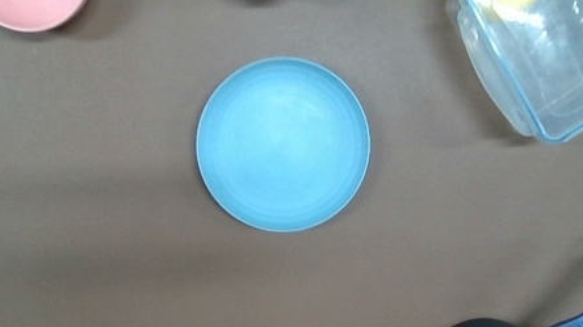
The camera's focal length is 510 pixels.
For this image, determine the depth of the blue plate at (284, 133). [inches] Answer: Around 23.7 inches.
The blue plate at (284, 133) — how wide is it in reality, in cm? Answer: 20.2 centimeters or so.
